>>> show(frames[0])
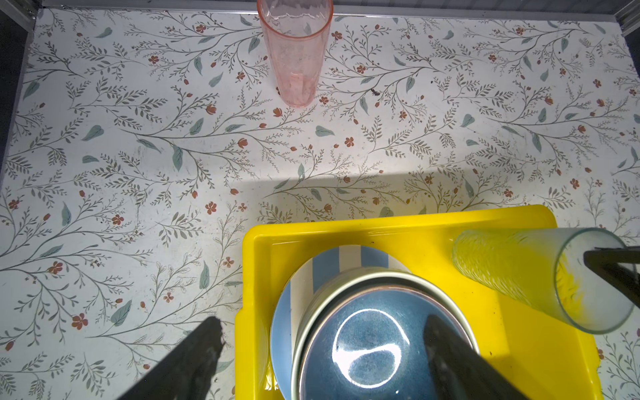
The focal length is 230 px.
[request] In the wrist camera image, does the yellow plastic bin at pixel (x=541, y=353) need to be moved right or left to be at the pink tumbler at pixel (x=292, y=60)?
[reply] Left.
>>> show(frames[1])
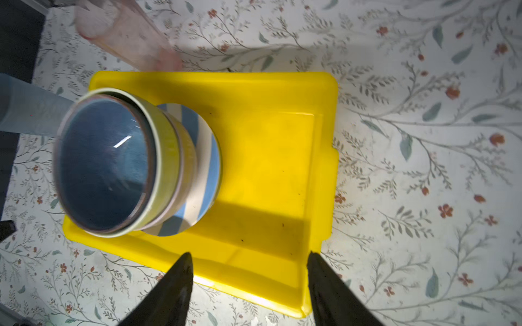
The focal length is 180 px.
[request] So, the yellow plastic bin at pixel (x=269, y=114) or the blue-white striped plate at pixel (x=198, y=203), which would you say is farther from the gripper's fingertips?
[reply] The yellow plastic bin.
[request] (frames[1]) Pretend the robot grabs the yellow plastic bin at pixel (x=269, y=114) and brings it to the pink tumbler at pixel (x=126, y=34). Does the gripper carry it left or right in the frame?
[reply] Left.
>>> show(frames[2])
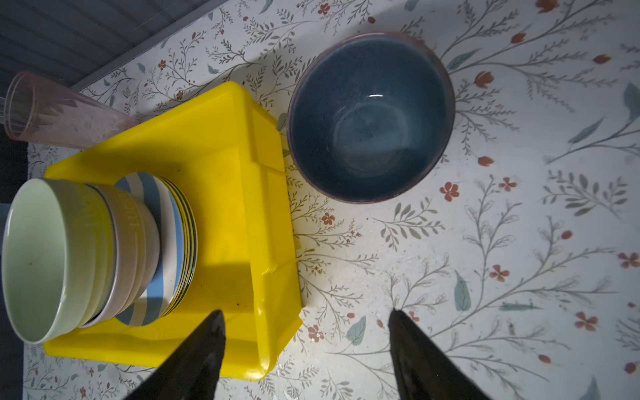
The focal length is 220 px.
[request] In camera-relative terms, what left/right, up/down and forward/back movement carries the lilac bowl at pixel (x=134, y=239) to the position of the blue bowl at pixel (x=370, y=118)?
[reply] Right by 0.265 m / up by 0.128 m / forward by 0.000 m.
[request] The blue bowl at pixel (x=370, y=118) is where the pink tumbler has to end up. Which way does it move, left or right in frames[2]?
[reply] Right.
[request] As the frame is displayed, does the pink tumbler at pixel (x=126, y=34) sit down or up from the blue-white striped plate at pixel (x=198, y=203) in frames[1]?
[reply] Up.
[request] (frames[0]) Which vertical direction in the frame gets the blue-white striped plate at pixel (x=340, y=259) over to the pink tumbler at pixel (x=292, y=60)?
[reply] Up.
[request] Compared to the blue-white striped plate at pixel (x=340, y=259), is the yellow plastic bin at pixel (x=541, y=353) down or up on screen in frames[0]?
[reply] Down.
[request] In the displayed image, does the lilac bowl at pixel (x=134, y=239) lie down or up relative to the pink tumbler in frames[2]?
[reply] Down.
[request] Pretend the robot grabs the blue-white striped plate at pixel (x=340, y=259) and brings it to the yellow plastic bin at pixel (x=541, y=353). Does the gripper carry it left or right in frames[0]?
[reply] Right.
